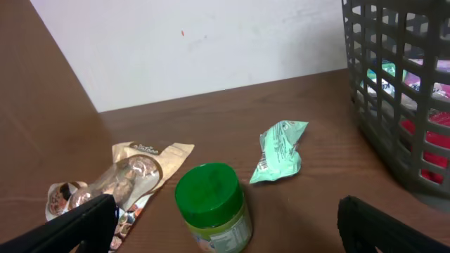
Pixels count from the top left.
(1) How far should the end effector advance along its axis to be level with the green-lidded jar?
Solution: 9.1 centimetres
(2) How far left or right of the fingertips is the green-lidded jar?
Solution: left by 1.5 centimetres
(3) what's the side-to-side gap from the fingers to the mint packet near x=280, y=161
Solution: right by 6.9 centimetres
